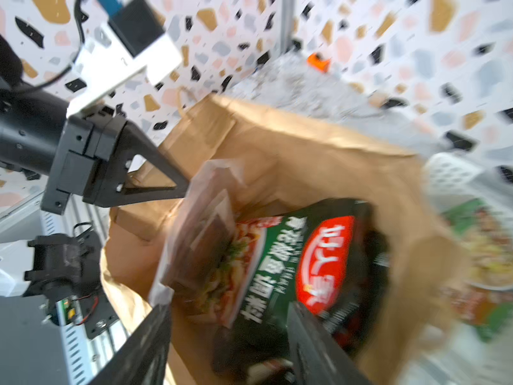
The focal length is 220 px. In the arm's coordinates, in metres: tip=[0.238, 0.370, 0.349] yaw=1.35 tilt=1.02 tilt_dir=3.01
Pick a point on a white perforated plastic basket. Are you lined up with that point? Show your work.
White perforated plastic basket: at (460, 365)
Where the gripper would land, going straight down: (259, 327)
Offset right in the image ≈ 0.283 m
Offset up in the image ≈ -0.042 m
Image right, in the arm's axes = (cos(yaw), sin(yaw)) = (cos(1.35), sin(1.35)) = (0.219, 0.976)
Image up, in the arm's axes = (-sin(yaw), cos(yaw)) = (-0.976, 0.219)
Move = offset right · image right + offset up · image up = 0.283 · (0.219, 0.976) + (-0.042) · (-0.976, 0.219) = (0.103, 0.267) m
Goal = tip + move = (0.238, 0.370) + (0.103, 0.267) = (0.341, 0.637) m
Distance to move = √(0.103² + 0.267²) = 0.286 m
Lined up (within 0.02 m)? 0.286 ≥ 0.02, so no
